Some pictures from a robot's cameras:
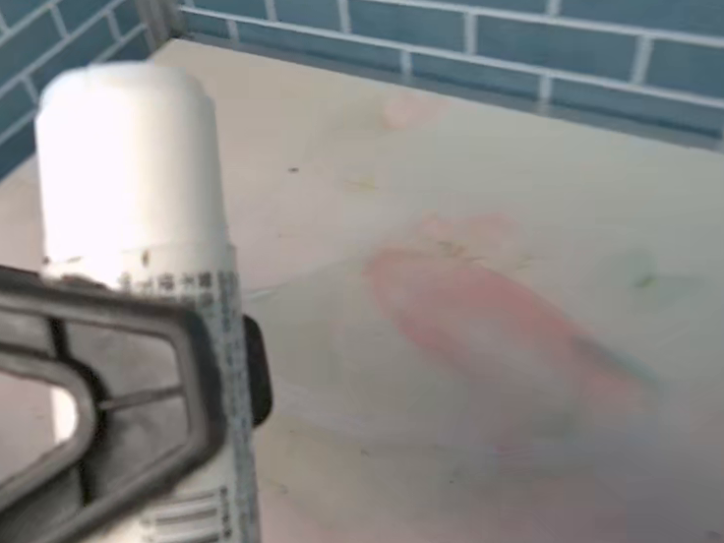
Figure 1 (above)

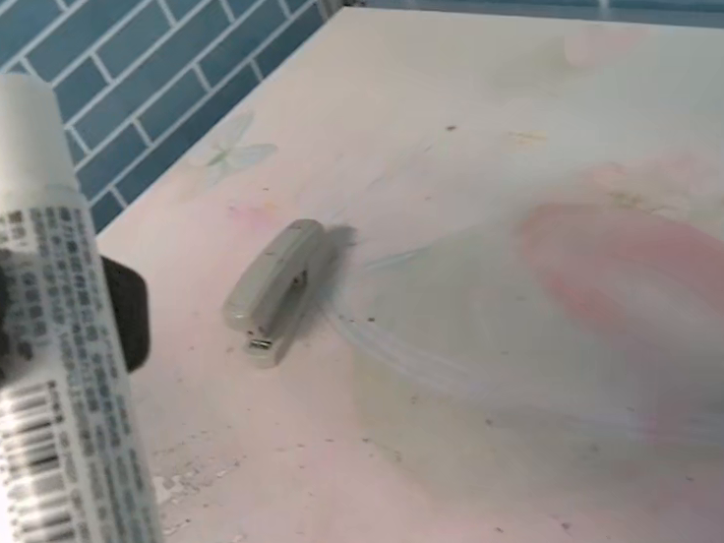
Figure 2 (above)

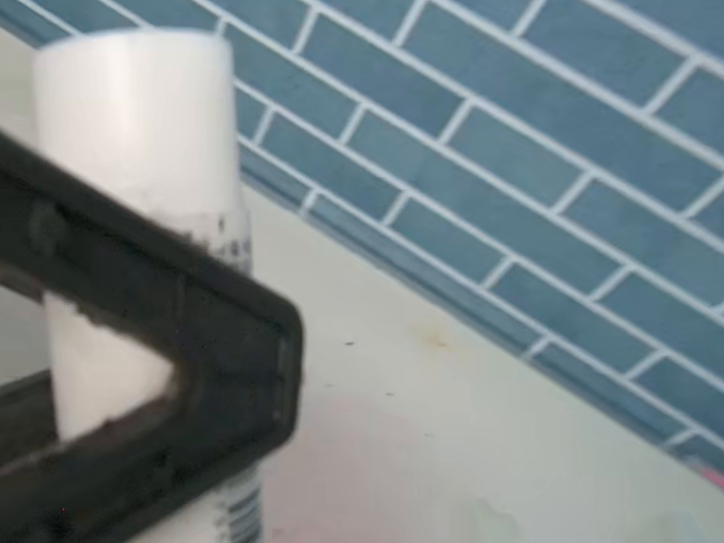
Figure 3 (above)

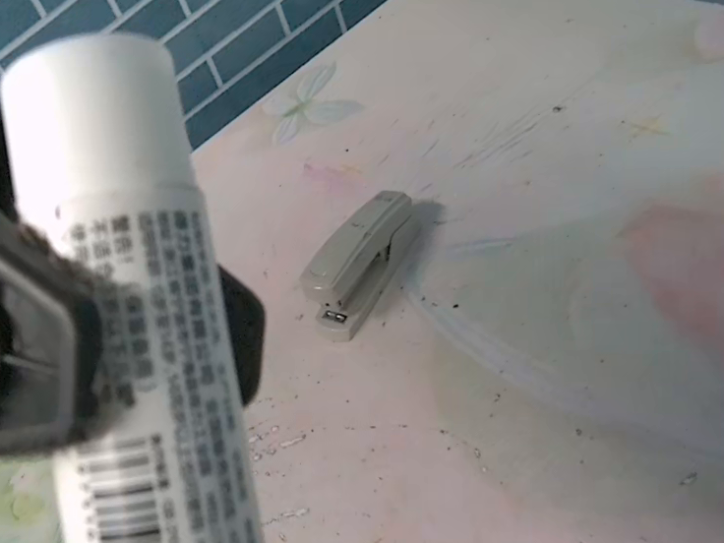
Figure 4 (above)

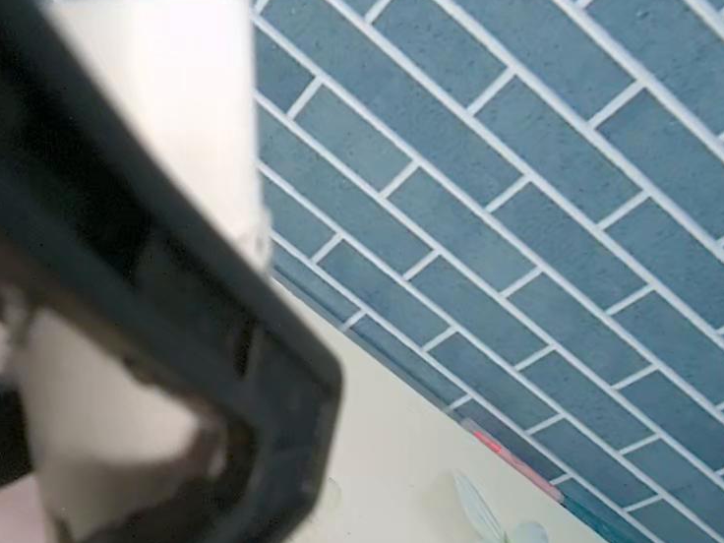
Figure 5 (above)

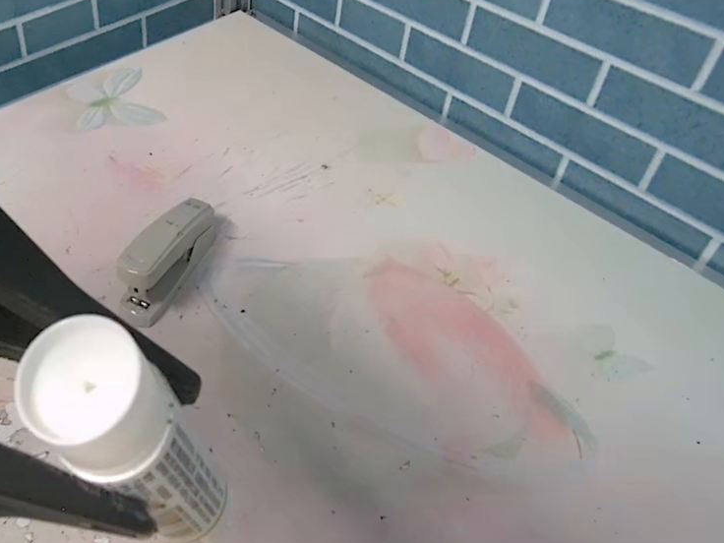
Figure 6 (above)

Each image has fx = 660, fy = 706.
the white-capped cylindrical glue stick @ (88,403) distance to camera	10.4 cm
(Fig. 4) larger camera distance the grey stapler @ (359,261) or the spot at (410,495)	the grey stapler @ (359,261)
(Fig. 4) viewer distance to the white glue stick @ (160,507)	7.2 cm
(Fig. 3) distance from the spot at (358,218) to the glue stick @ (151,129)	51.8 cm
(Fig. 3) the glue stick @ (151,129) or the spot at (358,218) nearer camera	the glue stick @ (151,129)
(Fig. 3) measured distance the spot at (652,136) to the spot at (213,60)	46.7 cm
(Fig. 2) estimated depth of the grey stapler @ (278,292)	45.1 cm
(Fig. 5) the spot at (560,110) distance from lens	49.6 cm
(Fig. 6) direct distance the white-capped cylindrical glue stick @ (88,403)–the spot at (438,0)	63.2 cm
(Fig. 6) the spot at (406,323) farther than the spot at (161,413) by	38.2 cm
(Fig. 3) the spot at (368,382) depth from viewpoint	46.6 cm
